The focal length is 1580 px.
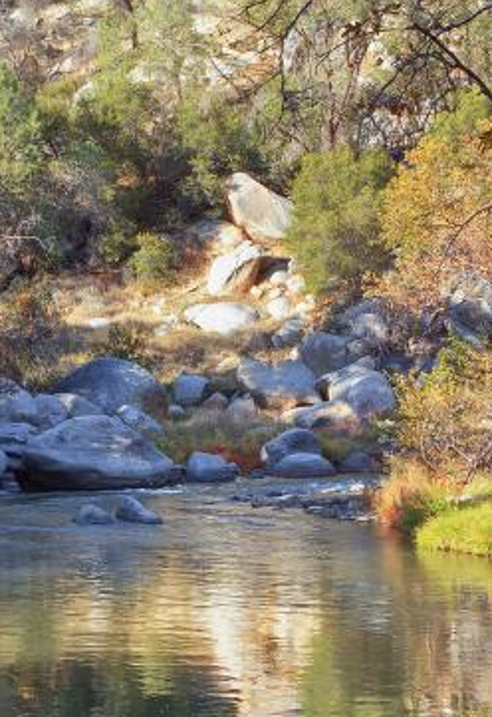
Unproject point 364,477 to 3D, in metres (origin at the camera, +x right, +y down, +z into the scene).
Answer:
(2.55, 2.57, 34.63)

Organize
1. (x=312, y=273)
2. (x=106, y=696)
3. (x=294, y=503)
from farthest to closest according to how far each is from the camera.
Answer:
(x=312, y=273)
(x=294, y=503)
(x=106, y=696)

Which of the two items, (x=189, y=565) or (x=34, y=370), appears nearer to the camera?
(x=189, y=565)

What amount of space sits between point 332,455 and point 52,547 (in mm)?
12751

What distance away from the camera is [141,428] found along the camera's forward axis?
40.2 metres

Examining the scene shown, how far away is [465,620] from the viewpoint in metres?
19.4

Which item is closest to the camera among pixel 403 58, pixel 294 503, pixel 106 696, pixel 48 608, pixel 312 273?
pixel 403 58

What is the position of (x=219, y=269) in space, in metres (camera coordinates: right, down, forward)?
(-0.94, -3.15, 55.88)

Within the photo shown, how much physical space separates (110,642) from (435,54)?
10.9 m

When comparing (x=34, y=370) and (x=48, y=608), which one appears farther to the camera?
(x=34, y=370)

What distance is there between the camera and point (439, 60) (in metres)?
8.13

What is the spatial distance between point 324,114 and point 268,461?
18484mm

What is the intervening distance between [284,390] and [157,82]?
23.5m

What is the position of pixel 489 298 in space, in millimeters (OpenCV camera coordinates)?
(4738, -1168, 31106)

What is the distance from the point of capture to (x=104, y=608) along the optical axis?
20.0 metres

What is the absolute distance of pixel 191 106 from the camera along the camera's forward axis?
60.5 m

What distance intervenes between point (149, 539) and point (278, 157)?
34.0 m

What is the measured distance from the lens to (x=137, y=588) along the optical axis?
21.5m

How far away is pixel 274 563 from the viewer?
78.2 ft

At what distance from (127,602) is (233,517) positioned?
28.7ft

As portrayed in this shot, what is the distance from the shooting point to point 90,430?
117 feet

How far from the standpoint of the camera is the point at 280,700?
15.1 meters

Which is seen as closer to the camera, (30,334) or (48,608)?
(48,608)
